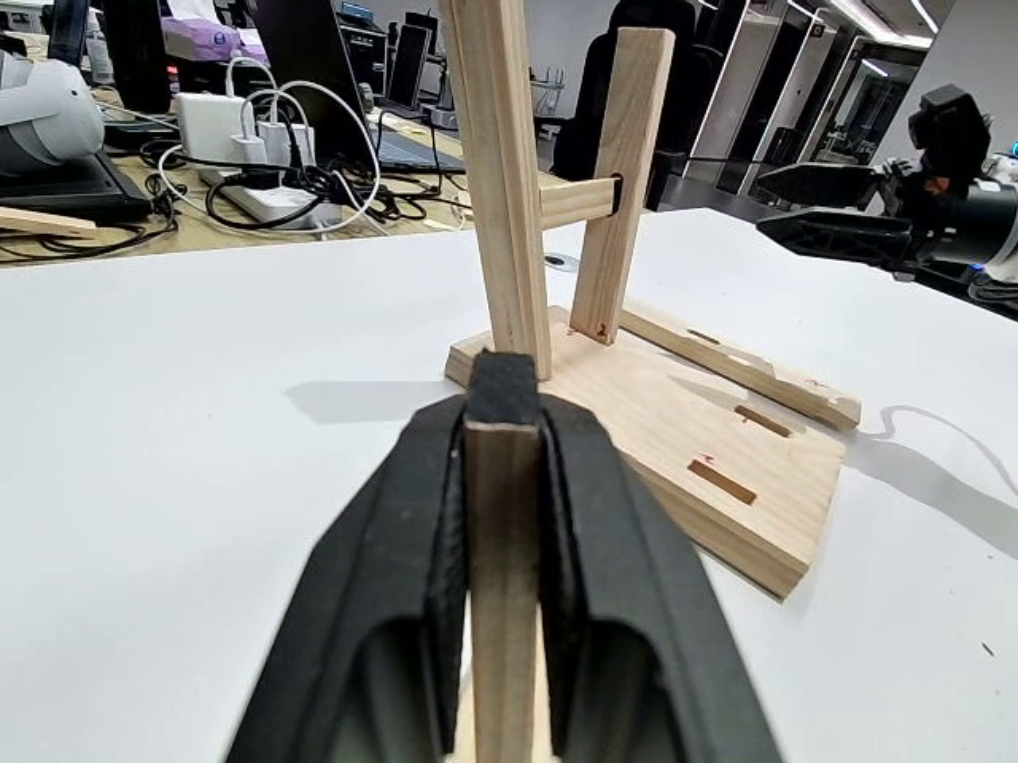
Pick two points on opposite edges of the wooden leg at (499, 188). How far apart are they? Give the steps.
Actual size ~ 3.3 cm
Edge pixels: (472, 193), (536, 183)
Size in the image = sqrt((536 - 472)**2 + (193 - 183)**2) = 65 px
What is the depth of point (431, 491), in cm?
6.7
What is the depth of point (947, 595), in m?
0.259
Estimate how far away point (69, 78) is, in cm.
42.9
